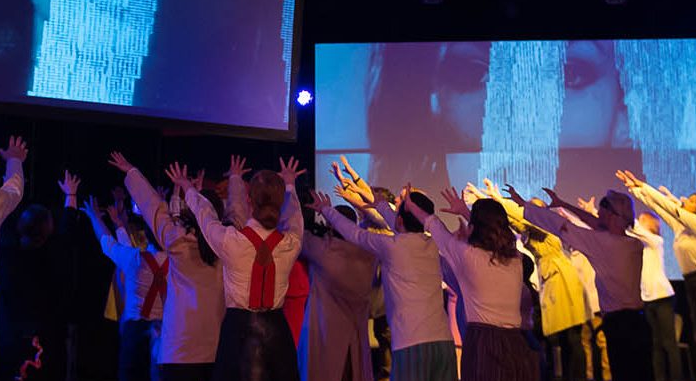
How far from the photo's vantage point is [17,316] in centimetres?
487

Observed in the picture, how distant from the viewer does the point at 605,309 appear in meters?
5.56

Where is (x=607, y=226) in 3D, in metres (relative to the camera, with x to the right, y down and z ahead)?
(1.48, 0.21, 5.66)

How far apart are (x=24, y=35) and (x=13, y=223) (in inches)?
86.9

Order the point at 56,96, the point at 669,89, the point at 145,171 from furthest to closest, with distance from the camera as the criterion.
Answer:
the point at 669,89
the point at 145,171
the point at 56,96

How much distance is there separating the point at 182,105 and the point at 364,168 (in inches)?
160

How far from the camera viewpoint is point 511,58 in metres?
11.5

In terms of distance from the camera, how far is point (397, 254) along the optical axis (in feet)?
16.9

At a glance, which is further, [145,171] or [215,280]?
[145,171]

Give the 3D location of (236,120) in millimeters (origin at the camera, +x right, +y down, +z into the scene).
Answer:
(-879, -550, 7587)

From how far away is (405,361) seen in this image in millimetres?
5164

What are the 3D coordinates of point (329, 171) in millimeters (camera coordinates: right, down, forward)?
(-221, -219, 11262)

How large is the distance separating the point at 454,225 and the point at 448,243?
642 cm

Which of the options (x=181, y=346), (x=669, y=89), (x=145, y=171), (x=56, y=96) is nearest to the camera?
(x=181, y=346)

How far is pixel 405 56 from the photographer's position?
1152cm

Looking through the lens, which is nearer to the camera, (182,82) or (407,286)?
(407,286)

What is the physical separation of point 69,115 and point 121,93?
427 millimetres

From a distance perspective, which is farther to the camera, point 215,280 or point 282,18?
point 282,18

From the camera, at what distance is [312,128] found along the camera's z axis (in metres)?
11.6

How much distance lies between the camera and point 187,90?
7440mm

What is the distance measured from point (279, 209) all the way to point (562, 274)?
4.86m

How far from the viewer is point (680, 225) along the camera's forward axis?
8.17 metres

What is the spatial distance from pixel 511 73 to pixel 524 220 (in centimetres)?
388
